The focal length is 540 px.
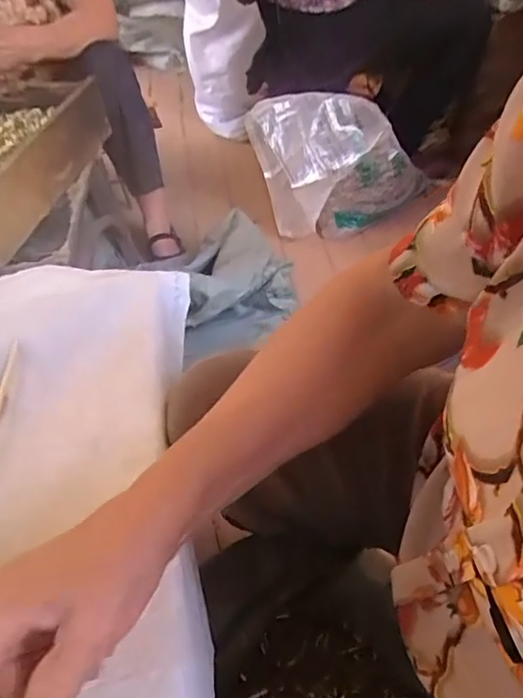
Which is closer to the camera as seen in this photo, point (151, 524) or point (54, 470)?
point (151, 524)

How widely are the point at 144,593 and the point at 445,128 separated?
5.484 feet

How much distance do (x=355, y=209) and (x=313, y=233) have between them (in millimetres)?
134

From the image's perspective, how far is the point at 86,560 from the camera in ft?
0.852

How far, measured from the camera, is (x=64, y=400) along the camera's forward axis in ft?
1.630

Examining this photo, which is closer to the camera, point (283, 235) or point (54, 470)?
point (54, 470)

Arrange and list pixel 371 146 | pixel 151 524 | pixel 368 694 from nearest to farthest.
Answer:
pixel 151 524, pixel 368 694, pixel 371 146

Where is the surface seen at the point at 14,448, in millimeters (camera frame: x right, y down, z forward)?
(-208, 87, 467)

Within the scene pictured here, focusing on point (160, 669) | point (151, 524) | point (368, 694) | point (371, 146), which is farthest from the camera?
point (371, 146)

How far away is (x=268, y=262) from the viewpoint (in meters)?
1.205

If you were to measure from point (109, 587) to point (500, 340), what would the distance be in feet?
0.739

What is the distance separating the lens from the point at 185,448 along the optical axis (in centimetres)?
30.6

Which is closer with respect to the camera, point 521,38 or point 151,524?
point 151,524

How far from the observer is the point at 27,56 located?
1.200 metres

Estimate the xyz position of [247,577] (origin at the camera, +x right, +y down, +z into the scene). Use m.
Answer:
(-0.016, 0.255, 0.576)

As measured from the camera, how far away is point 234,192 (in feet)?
5.801

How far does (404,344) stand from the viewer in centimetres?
34.6

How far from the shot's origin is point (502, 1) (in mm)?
1445

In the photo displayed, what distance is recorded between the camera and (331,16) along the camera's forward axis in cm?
148.7

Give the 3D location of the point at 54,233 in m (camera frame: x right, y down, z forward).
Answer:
(-0.352, -0.191, 0.995)

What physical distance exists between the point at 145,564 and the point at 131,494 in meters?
0.036

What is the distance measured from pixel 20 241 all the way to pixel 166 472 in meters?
0.813

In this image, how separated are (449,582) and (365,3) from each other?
1.574 meters
